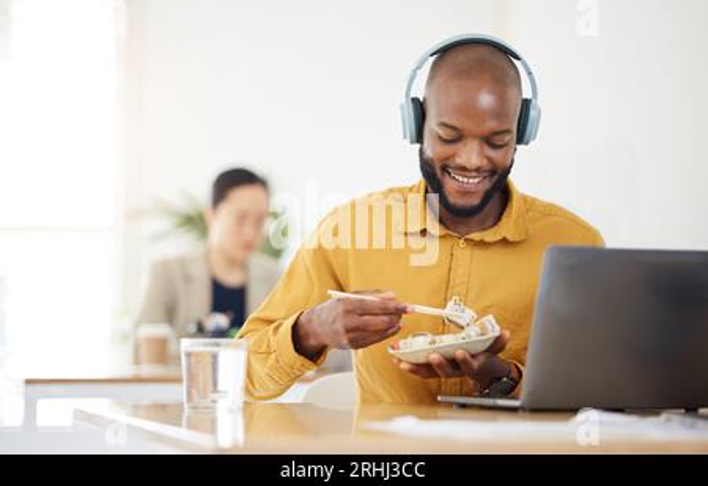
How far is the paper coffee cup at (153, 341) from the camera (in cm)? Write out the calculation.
Edges: (153, 323), (153, 364)
Actual size: about 8.6 cm
Size in the image = 364 - 323 = 41 px
Focal length: about 1830 px
Distance = focal length * actual size / size in the image = 1830 * 8.6 / 41 = 383.9 cm
